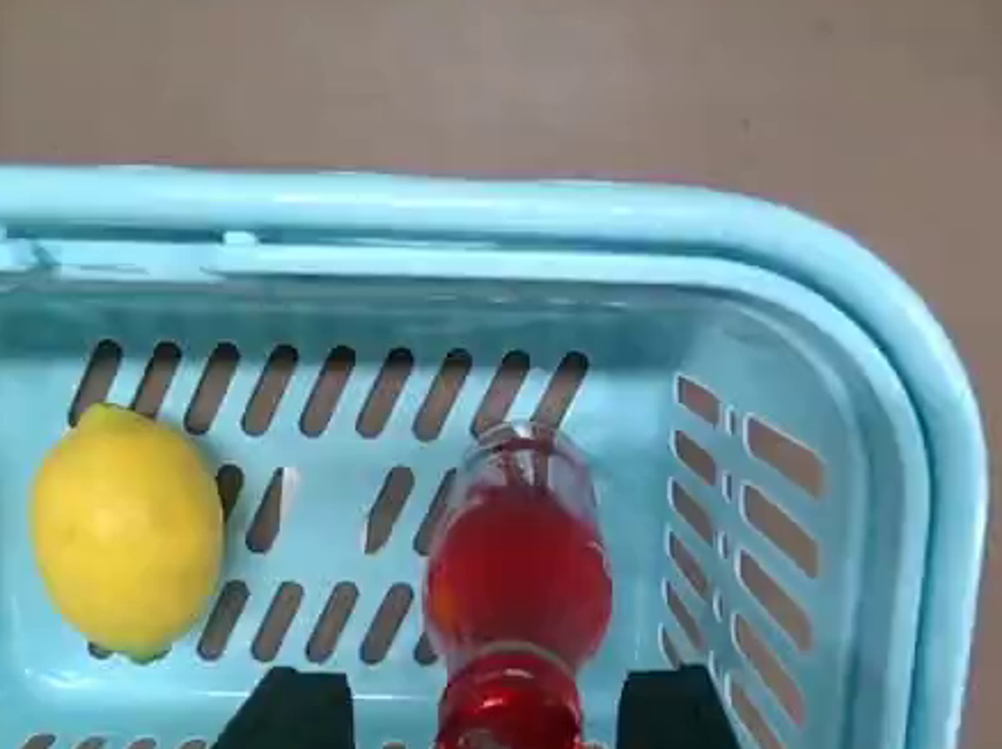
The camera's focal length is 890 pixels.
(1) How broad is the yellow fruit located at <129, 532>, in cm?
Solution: 7.5 cm
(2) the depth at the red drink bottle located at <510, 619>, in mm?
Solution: 202 mm
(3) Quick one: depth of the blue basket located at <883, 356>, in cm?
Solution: 16.2 cm
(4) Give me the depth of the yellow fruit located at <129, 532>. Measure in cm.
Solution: 28.6 cm
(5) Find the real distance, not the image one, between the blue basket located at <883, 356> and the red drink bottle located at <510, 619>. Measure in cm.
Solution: 9.9 cm
